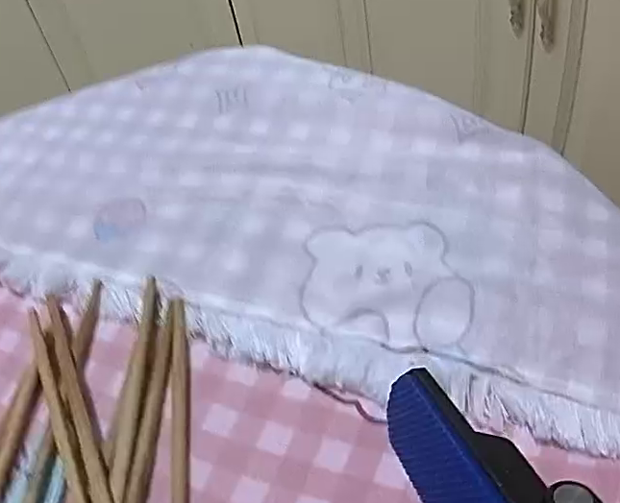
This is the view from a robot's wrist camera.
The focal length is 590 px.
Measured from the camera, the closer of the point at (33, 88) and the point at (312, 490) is the point at (312, 490).
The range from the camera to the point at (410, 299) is 10.0 inches.
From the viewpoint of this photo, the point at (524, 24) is 26.5 inches away.
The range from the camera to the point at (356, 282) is 10.4 inches.
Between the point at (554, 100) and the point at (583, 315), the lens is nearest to the point at (583, 315).
